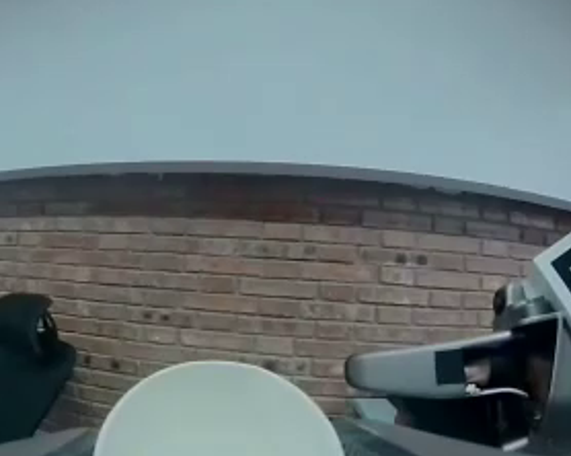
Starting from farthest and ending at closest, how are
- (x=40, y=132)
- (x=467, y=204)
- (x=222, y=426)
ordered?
(x=467, y=204) → (x=40, y=132) → (x=222, y=426)

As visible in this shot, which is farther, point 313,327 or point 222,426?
point 313,327

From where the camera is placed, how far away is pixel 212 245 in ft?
3.064

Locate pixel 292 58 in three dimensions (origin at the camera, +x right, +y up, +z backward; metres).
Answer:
(0.035, 0.510, -0.909)

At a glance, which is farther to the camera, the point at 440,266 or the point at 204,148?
the point at 440,266

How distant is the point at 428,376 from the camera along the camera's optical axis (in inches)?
6.45

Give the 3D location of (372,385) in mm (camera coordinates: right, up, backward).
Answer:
(57, -95, -178)

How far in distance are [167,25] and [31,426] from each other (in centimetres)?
123.3

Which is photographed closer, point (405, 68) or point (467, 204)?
point (405, 68)

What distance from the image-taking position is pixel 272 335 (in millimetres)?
902

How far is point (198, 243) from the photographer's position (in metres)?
0.931

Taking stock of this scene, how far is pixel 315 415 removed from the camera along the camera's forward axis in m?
0.080

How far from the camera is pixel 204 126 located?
85.4 cm

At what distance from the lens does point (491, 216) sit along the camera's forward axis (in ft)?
3.362

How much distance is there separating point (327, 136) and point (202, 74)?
41.1cm

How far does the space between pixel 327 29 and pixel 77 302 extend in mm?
1208

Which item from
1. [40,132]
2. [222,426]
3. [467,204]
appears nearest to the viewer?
[222,426]

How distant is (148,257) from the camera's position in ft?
2.990

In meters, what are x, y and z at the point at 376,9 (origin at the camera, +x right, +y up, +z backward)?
(0.326, 0.731, -0.968)

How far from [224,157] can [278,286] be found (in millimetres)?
408

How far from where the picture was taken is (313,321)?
92.0cm

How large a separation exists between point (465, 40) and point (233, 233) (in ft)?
3.388

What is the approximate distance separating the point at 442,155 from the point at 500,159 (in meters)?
0.209
